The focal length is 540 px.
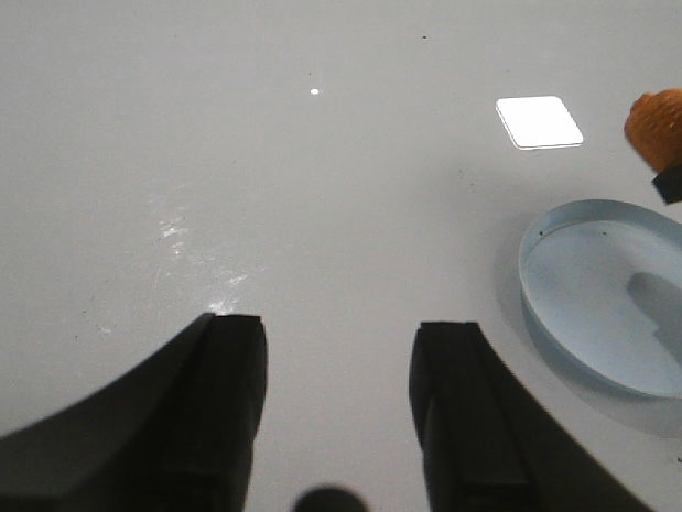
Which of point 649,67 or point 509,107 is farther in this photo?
point 649,67

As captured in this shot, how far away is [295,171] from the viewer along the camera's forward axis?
1.669 feet

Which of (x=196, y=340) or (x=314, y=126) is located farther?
(x=314, y=126)

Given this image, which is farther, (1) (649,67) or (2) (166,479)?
(1) (649,67)

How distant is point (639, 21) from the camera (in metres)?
0.72

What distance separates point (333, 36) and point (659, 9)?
0.47m

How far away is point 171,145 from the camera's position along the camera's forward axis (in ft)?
1.70

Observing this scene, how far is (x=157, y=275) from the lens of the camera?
430mm

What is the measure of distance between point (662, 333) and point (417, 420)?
39.9 cm

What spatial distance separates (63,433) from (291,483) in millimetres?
298

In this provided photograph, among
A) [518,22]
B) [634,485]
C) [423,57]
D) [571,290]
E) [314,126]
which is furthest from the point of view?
[518,22]

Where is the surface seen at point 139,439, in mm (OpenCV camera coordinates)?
(-27, 24, 74)

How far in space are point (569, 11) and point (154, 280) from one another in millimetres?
648

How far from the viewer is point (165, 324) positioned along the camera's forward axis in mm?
405

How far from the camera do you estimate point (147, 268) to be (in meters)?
0.43

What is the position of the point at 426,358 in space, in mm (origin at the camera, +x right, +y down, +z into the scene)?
(16, 19, 102)

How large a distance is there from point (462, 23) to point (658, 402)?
19.86 inches

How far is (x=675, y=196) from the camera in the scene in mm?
324

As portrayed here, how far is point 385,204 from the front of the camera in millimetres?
491

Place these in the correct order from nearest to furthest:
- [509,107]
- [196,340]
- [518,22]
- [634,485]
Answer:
[196,340] → [634,485] → [509,107] → [518,22]

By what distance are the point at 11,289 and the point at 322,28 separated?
45.4 centimetres

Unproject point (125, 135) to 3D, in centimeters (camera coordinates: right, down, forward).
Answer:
(-20.9, -11.6, 52.3)

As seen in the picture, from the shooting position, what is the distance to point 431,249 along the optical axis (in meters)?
0.46
